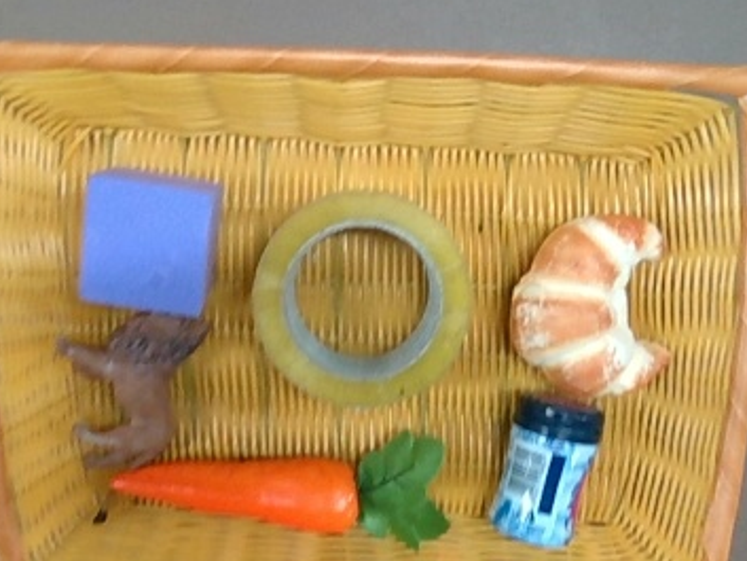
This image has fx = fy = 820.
Query: To crop the tape out of this picture while leaving the croissant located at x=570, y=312 in, which edge, right or left, should the crop come from?
Result: left
Query: If I crop a thin strip at a time from the left side, which of the croissant or the tape stays in the picture longer?
Result: the croissant
